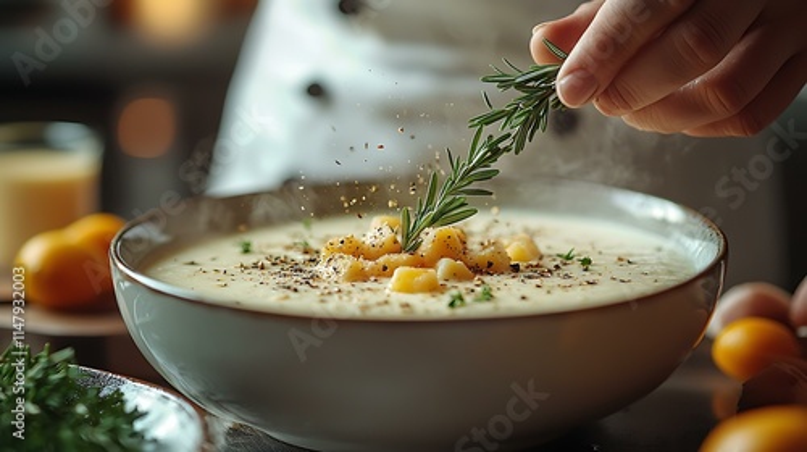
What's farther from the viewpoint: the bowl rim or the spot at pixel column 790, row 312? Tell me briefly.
It's the spot at pixel column 790, row 312.
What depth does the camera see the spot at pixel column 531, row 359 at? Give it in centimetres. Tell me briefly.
52.9 cm or so.
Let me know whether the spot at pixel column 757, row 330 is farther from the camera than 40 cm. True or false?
true
